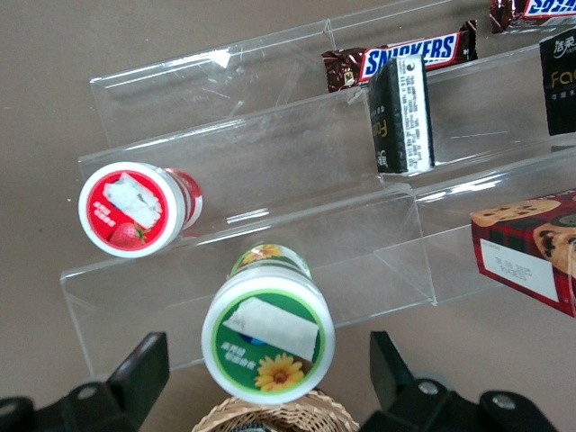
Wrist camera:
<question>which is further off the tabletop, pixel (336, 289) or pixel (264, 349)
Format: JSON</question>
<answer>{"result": "pixel (264, 349)"}</answer>
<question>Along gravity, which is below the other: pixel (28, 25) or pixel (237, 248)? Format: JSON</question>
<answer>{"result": "pixel (28, 25)"}</answer>
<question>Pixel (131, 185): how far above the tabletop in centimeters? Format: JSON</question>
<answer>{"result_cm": 17.5}</answer>
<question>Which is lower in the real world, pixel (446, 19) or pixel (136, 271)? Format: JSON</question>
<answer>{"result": "pixel (446, 19)"}</answer>
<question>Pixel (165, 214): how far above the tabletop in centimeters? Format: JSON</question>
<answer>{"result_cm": 17.4}</answer>
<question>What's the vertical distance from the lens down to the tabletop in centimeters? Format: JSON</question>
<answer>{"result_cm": 36.9}</answer>
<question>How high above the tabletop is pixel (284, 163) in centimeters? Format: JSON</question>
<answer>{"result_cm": 2.9}</answer>
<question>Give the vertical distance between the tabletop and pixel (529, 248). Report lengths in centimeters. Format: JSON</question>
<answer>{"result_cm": 20.8}</answer>
